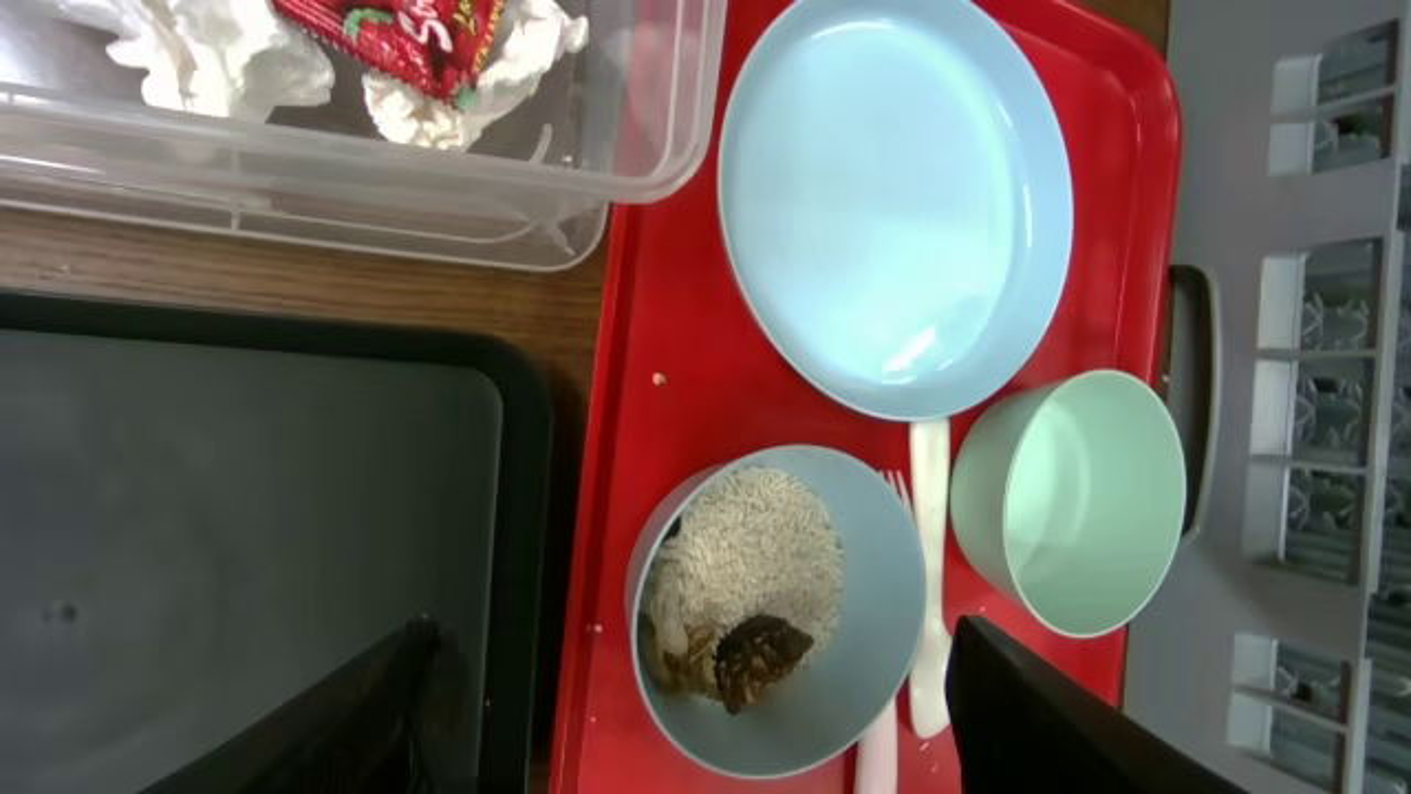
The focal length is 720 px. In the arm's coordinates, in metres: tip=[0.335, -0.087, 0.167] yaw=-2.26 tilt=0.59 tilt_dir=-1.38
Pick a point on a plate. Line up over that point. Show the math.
Plate: at (898, 184)
Going straight down, the gripper lands at: (522, 492)
Offset right in the picture ≈ 0.166 m
Offset up in the picture ≈ 0.127 m
Picture right, in the arm's axes = (cos(yaw), sin(yaw)) = (cos(-2.26), sin(-2.26)) = (-0.636, -0.772)
Picture up, in the arm's axes = (-sin(yaw), cos(yaw)) = (0.772, -0.636)
Move = offset right × picture right + offset up × picture up = 0.166 × (-0.636, -0.772) + 0.127 × (0.772, -0.636) = (-0.008, -0.209) m
New position = tip + move = (0.335, -0.087) + (-0.008, -0.209) = (0.327, -0.296) m
Length of the move = √((-0.008)² + (-0.209)²) = 0.209 m
Lined up before the move (within 0.02 m)? 0.209 ≥ 0.02, so no
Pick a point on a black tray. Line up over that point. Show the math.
Black tray: at (76, 342)
Going straight down, the gripper lands at: (522, 492)
Offset right in the picture ≈ -0.125 m
Offset up in the picture ≈ 0.047 m
Picture right, in the arm's axes = (cos(yaw), sin(yaw)) = (cos(-2.26), sin(-2.26)) = (-0.636, -0.772)
Picture up, in the arm's axes = (-sin(yaw), cos(yaw)) = (0.772, -0.636)
Move = offset right × picture right + offset up × picture up = -0.125 × (-0.636, -0.772) + 0.047 × (0.772, -0.636) = (0.116, 0.067) m
New position = tip + move = (0.335, -0.087) + (0.116, 0.067) = (0.451, -0.020) m
Length of the move = √(0.116² + 0.067²) = 0.134 m
Lined up before the move (within 0.02 m)? 0.134 ≥ 0.02, so no
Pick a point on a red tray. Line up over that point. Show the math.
Red tray: at (733, 406)
Going straight down, the gripper lands at: (522, 492)
Offset right in the picture ≈ 0.086 m
Offset up in the picture ≈ 0.027 m
Picture right, in the arm's axes = (cos(yaw), sin(yaw)) = (cos(-2.26), sin(-2.26)) = (-0.636, -0.772)
Picture up, in the arm's axes = (-sin(yaw), cos(yaw)) = (0.772, -0.636)
Move = offset right × picture right + offset up × picture up = 0.086 × (-0.636, -0.772) + 0.027 × (0.772, -0.636) = (-0.034, -0.084) m
New position = tip + move = (0.335, -0.087) + (-0.034, -0.084) = (0.301, -0.171) m
Length of the move = √((-0.034)² + (-0.084)²) = 0.091 m
Lined up before the move (within 0.02 m)? 0.091 ≥ 0.02, so no
